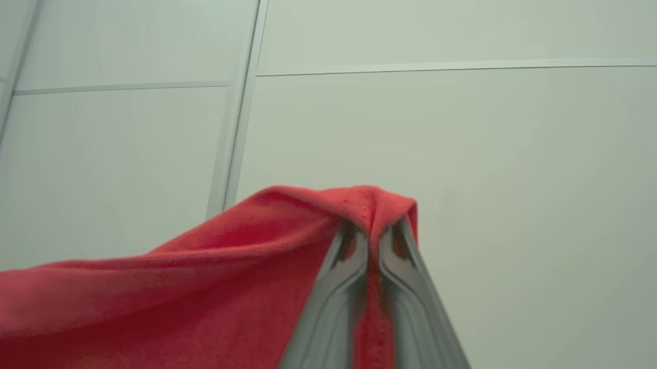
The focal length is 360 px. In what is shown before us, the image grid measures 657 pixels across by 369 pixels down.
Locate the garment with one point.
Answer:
(118, 332)

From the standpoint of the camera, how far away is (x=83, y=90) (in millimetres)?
1062

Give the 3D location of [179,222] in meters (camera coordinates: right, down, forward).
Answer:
(-0.348, 0.091, 0.869)

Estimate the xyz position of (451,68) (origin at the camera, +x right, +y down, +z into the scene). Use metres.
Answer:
(0.248, -0.234, 0.702)

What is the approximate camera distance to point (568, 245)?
58.1 centimetres

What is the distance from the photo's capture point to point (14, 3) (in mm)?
1122

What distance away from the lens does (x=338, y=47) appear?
2.626 ft

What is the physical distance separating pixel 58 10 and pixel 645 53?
5.136 feet

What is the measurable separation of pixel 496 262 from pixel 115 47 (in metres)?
1.13

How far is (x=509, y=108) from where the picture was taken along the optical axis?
65.0 cm

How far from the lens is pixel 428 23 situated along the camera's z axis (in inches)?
28.85

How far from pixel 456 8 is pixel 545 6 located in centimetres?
17.0

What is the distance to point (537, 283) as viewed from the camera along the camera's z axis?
591mm

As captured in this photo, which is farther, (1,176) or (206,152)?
(1,176)

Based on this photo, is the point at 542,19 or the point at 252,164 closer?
the point at 542,19

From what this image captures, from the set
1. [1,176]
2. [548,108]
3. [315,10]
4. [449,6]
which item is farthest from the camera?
[1,176]

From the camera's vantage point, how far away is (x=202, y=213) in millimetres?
849

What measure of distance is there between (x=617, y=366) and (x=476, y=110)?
0.50 meters
